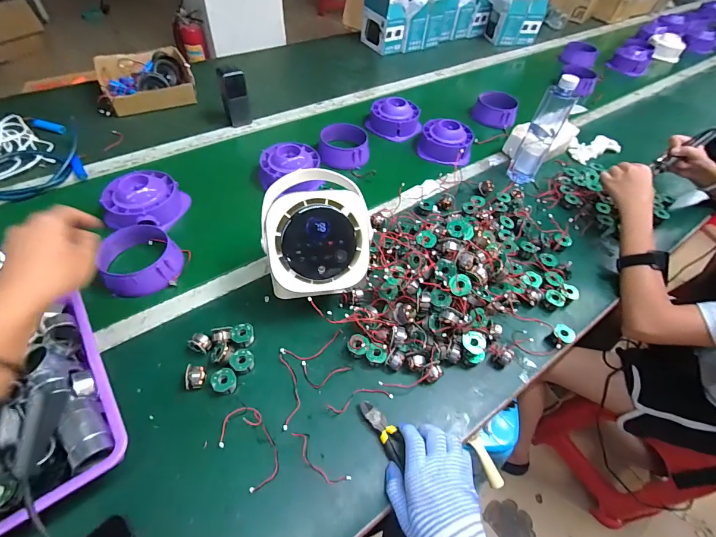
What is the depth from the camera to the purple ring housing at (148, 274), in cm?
59.6
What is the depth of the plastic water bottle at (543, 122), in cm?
79.1
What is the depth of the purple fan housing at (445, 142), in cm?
88.7
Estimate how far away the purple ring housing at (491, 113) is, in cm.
102.0
